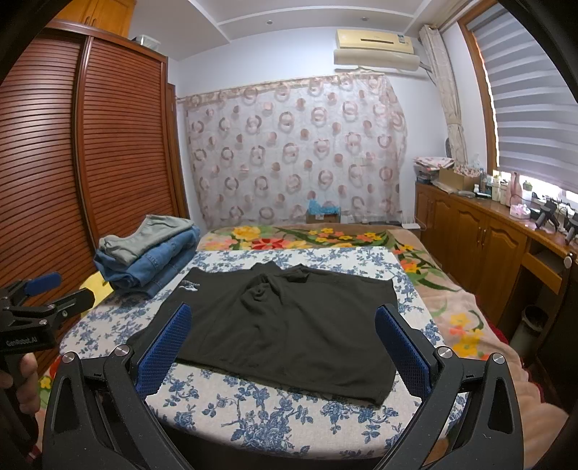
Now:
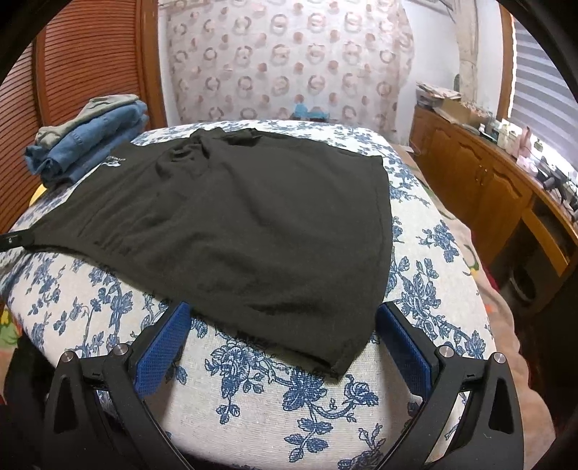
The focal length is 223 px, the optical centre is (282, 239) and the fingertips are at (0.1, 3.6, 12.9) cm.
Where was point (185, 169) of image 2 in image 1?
[268, 307]
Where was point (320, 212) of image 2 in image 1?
[359, 333]
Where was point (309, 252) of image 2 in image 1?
[357, 356]
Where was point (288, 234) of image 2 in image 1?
[345, 348]
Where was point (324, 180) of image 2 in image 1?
[358, 310]
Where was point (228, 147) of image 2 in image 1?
[289, 285]
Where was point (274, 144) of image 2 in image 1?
[319, 279]
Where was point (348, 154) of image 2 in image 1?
[369, 282]
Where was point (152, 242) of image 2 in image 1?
[270, 359]
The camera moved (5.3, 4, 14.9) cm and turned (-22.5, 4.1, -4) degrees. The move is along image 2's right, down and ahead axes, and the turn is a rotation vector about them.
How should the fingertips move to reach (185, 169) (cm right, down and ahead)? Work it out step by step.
In image 1: (268, 307)
Lens distortion: too large to triangulate
Depth by eye: about 21.2 cm
Right of the camera: about -10.4 cm
Down from the camera: about -7.4 cm
Offset = (right, down, depth) - fingertips = (-10.4, -7.4, 21.2) - (0.1, 3.6, 12.9) = (-10.5, -11.0, 8.3) cm
Would the fingertips close on that exact spot? no
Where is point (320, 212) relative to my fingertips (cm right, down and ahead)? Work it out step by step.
In image 1: (359, 333)
Lens distortion: too large to triangulate
Depth by eye: about 17.4 cm
Right of the camera = (x - centre x) * depth / focal length = (320 - 282) * 17.4 / 223 = 3.0 cm
Down from the camera = (y - centre y) * depth / focal length = (212 - 239) * 17.4 / 223 = -2.1 cm
Offset = (right, down, depth) - fingertips = (3.0, -2.1, 17.4) - (0.1, 3.6, 12.9) = (2.9, -5.7, 4.5) cm
Would the fingertips close on that exact spot? no
